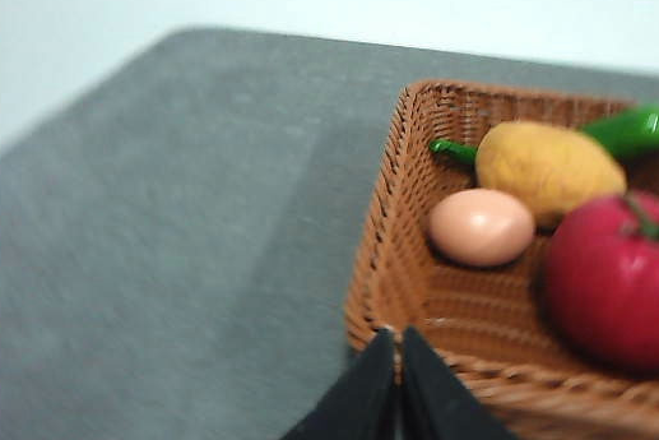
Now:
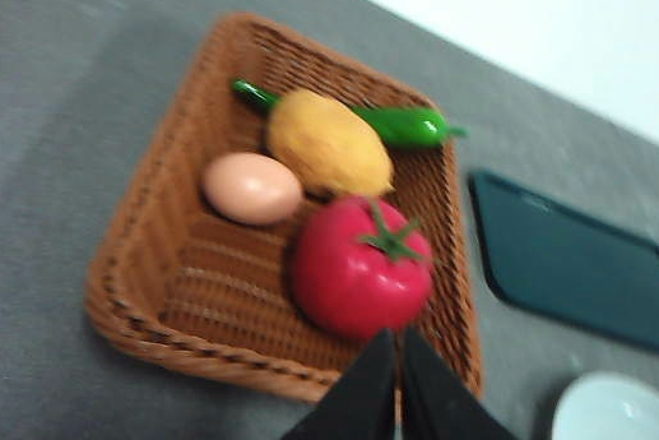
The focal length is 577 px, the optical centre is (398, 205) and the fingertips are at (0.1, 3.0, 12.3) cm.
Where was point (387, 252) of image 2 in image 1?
out of view
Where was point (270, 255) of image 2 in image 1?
[518, 296]
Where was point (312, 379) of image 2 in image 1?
[623, 396]
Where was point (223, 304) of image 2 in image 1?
[481, 349]
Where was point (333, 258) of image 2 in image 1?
[599, 260]
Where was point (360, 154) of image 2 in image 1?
[584, 164]
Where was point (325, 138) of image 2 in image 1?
[540, 157]
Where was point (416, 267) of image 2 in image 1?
out of view
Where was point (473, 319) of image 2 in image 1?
out of view
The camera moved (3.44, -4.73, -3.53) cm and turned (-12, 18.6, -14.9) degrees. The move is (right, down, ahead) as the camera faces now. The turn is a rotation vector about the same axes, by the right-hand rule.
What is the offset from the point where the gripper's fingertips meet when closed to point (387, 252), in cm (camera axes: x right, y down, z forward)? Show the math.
Match in image 1: out of view, so can't triangulate
Depth by eye ≈ 31.0 cm
Right of the camera = (x - centre x) * depth / focal length = (387 - 398) * 31.0 / 577 = -0.6 cm
Down from the camera = (y - centre y) * depth / focal length = (252 - 205) * 31.0 / 577 = 2.5 cm
From the fingertips = (right, down, depth) - fingertips = (-0.6, 2.5, 31.0) - (0.1, 3.0, 12.3) = (-0.7, -0.5, 18.7) cm
If I closed now, would that point be between the fingertips? no
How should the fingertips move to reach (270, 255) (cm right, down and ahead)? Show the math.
Match in image 1: (518, 296)
Lens distortion: small
Corrected for the turn = (518, 296) rotated by (12, -18.6, 14.9) degrees = (319, 177)
Parallax in y = 177 - 255 = -78 px
Pixels from centre = 177 - 205 = -28 px
Depth = (focal length * move down - pixels from centre * move ahead) / parallax = (577 * (-4.73) - (-28) * (-3.53)) / (-78) = (-2729.21 - 98.84) / (-78) = -2828.05 / (-78) = 36.3 cm
Right of the camera = (x - centre x) * depth / focal length = (270 - 398) * 36.3 / 577 = -8.1 cm
Down from the camera = (y - centre y) * depth / focal length = (255 - 205) * 36.3 / 577 = 3.1 cm
From the fingertips = (right, down, depth) - fingertips = (-8.1, 3.1, 36.3) - (0.1, 3.0, 12.3) = (-8.2, 0.1, 24.0) cm
If I closed now, would that point be between the fingertips? no
